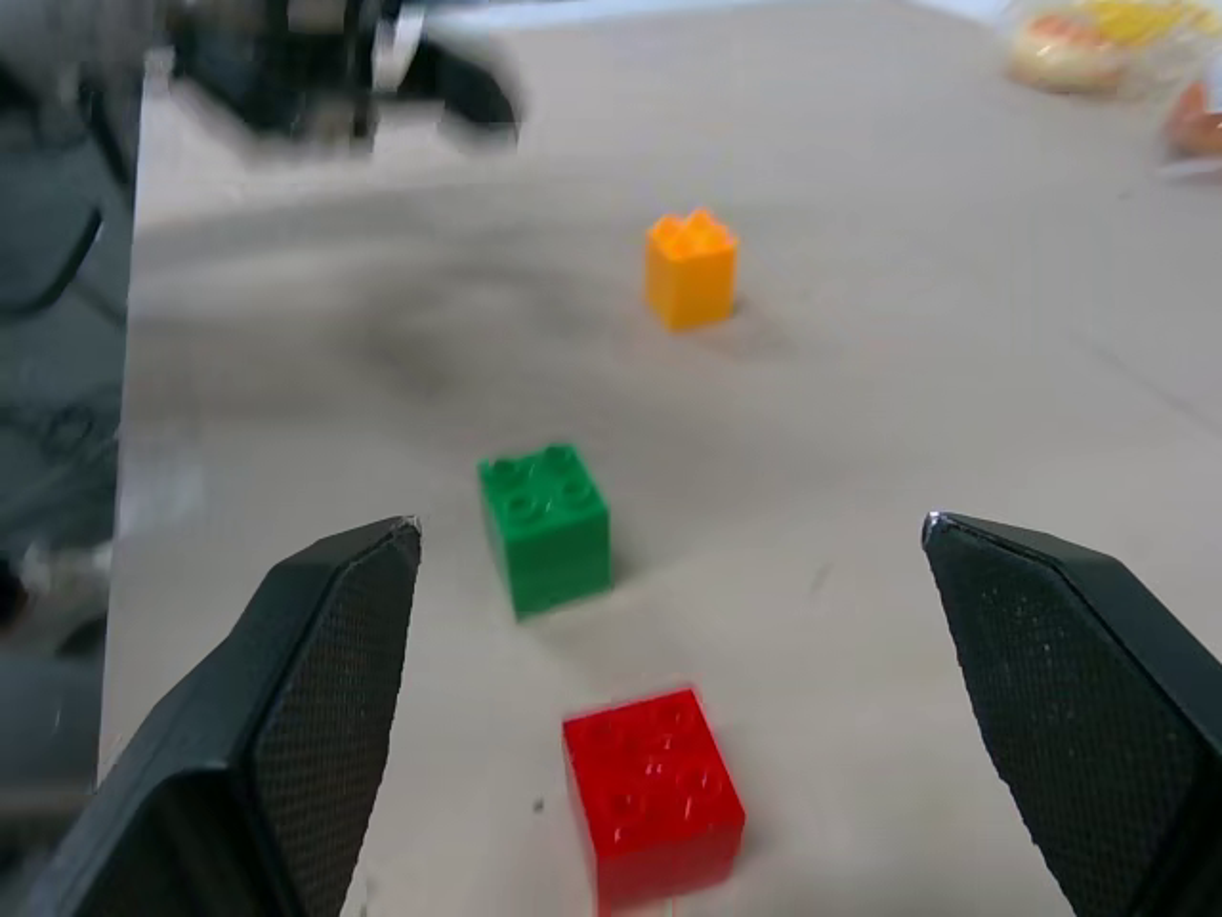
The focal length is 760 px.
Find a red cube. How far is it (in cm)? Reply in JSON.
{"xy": [650, 793], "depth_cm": 14.2}
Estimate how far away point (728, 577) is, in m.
0.229
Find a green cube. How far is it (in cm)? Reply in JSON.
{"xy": [548, 526], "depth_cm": 19.7}
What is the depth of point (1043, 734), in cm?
7.6
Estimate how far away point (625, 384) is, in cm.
30.3
